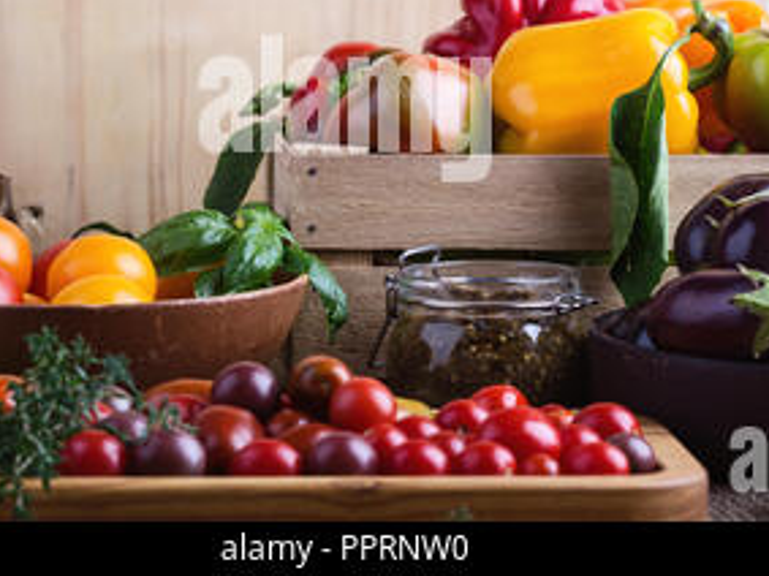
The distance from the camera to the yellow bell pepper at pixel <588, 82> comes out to 127.5 cm.
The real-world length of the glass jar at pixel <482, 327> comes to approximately 9.8 cm.
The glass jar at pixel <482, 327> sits 113.7 cm from the camera.
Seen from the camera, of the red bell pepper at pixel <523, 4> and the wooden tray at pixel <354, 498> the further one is the red bell pepper.
